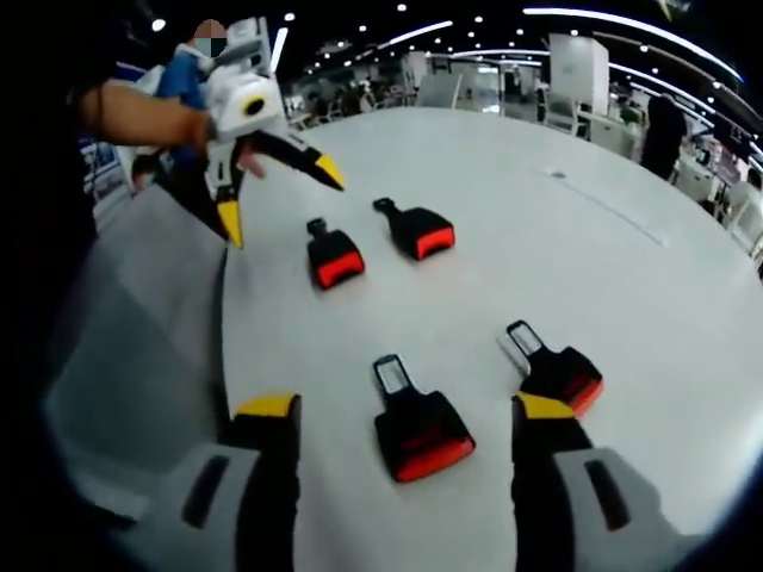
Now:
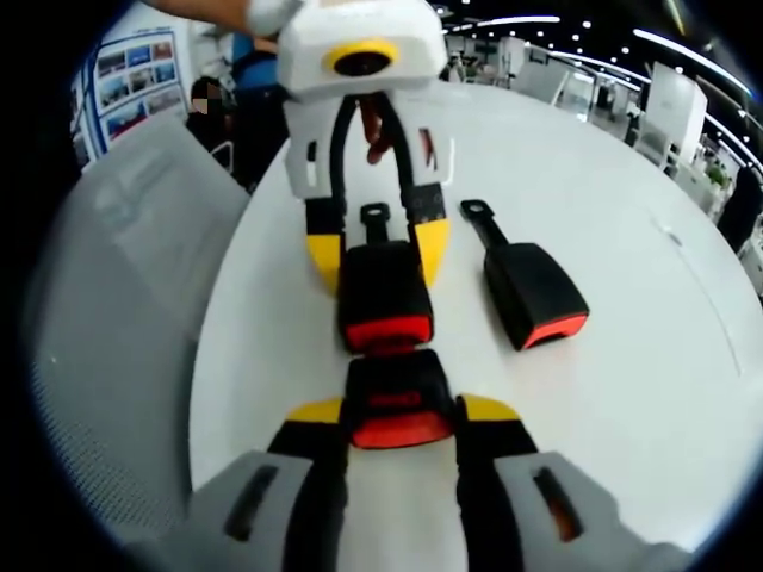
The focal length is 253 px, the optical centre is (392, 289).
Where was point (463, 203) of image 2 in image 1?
[374, 202]
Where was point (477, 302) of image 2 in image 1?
[388, 248]
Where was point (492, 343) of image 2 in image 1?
[402, 263]
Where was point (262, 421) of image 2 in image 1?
[277, 345]
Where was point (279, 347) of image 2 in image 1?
[278, 305]
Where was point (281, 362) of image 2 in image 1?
[282, 311]
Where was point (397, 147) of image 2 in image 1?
[321, 177]
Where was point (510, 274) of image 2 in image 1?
[399, 224]
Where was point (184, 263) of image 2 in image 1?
[193, 287]
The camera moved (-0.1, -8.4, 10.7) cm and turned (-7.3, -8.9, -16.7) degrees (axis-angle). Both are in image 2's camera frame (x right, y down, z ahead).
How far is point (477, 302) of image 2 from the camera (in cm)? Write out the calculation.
In image 1: (388, 248)
Lens distortion: small
With the camera's turn undone = (388, 248) rotated by (7.3, 8.9, 16.7) degrees = (445, 220)
Parallax in y = 220 - 302 = -82 px
Pixels from centre = 220 - 289 = -69 px
Depth = (focal length * move down - pixels from centre * move ahead) / parallax = (253 * (-8.4) - (-69) * 10.7) / (-82) = (-2125.2 - (-738.3)) / (-82) = -1386.9 / (-82) = 16.9 cm
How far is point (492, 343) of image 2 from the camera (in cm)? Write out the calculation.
In image 1: (402, 263)
Lens distortion: too large to triangulate
Depth by eye: about 14.6 cm
